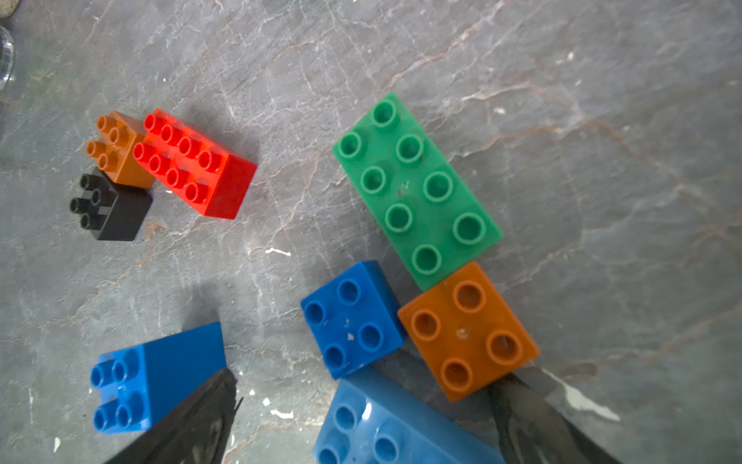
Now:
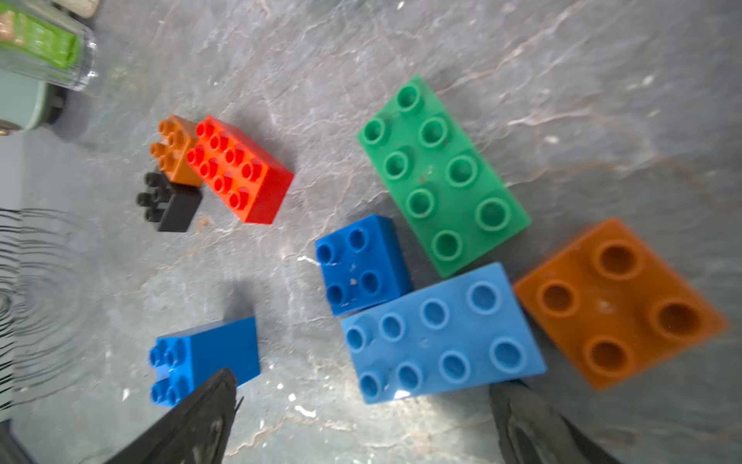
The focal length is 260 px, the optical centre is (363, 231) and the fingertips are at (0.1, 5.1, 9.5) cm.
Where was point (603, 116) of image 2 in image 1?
[539, 87]
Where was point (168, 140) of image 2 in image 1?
[110, 137]
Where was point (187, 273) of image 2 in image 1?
[136, 287]
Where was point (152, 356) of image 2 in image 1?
[95, 375]
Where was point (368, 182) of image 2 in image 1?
[335, 165]
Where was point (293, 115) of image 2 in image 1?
[253, 106]
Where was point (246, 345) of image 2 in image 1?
[211, 353]
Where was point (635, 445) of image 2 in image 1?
[597, 374]
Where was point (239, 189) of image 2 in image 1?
[197, 180]
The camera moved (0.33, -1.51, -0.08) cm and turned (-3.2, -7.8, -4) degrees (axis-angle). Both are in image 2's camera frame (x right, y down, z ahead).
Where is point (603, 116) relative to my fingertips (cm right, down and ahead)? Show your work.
Match in image 1: (539, 87)
Lens distortion: small
Without the rotation = (539, 87) rotated by (3.2, 7.8, 4) degrees = (616, 65)
Shift in y = 65 - 116 = -51 px
Pixels from centre = 65 - 231 = -166 px
Depth = (focal length × move down - pixels from centre × move ahead) / shift = (260 × (-1.51) - (-166) × (-0.08)) / (-51) = (-392.6 - 13.28) / (-51) = -405.88 / (-51) = 8.0 cm
Right of the camera ≈ 7.4 cm
Down from the camera ≈ -3.3 cm
From the fingertips = (right, down, depth) - fingertips = (7.4, -3.3, 8.0) - (0.1, 5.1, 9.5) = (7.3, -8.4, -1.5) cm
Between the fingers? no
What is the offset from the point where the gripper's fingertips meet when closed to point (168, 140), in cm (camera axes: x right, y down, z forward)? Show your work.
Match in image 1: (110, 137)
Lens distortion: small, but non-square pixels can throw off triangulation
Depth by eye ≈ 16.9 cm
Right of the camera ≈ -12.7 cm
Down from the camera ≈ -5.5 cm
From the fingertips = (right, down, depth) - fingertips = (-12.7, -5.5, 16.9) - (0.1, 5.1, 9.5) = (-12.8, -10.6, 7.4) cm
Between the fingers? no
